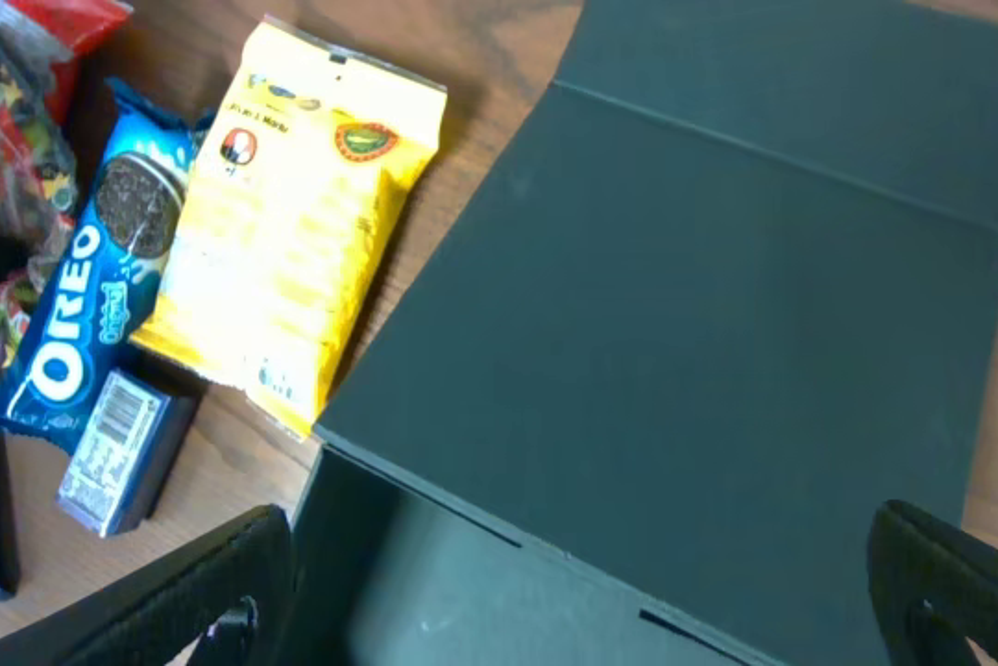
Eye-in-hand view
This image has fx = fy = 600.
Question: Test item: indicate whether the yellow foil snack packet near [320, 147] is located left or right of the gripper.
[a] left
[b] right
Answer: a

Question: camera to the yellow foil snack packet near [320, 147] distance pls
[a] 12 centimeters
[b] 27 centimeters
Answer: b

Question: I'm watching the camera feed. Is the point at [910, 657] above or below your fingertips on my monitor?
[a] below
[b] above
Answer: a

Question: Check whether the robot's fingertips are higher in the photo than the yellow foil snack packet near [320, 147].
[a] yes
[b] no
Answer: b

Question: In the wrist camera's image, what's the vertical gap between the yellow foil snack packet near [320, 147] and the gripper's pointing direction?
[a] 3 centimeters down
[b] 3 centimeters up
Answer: b

